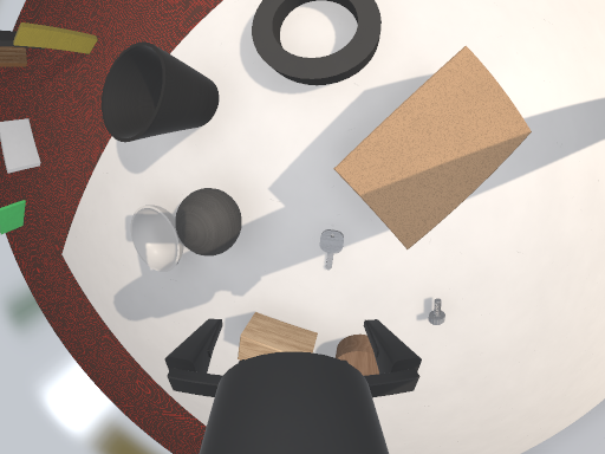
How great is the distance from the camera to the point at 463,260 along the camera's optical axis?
228mm

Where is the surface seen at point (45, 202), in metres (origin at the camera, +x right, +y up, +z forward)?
(-2.197, 0.207, 1.389)

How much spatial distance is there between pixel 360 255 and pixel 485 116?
0.565 ft

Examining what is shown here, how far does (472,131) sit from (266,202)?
0.195m

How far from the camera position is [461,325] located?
0.250 m

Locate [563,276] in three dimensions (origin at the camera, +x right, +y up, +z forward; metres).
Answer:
(0.331, -0.062, 0.199)

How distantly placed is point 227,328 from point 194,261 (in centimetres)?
10.4

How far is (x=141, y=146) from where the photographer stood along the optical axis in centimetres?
27.0

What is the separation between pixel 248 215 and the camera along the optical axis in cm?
26.5

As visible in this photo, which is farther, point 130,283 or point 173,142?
point 130,283

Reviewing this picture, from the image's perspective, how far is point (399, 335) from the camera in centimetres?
27.0

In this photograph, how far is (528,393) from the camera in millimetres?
258

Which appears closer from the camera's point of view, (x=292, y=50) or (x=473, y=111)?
(x=473, y=111)

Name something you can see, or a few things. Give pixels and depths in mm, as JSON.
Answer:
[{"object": "cup", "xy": [142, 93], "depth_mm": 193}, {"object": "ball", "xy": [208, 221], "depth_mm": 209}, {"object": "cylinder", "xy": [358, 354], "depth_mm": 255}, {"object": "key", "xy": [331, 245], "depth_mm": 251}, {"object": "block", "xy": [273, 337], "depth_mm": 269}, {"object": "bolt", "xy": [436, 313], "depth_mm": 238}]

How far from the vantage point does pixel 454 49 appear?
6.65 inches

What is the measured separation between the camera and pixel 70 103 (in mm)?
1038

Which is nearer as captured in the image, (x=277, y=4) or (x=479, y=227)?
(x=277, y=4)

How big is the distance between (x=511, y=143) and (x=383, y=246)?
0.153 meters
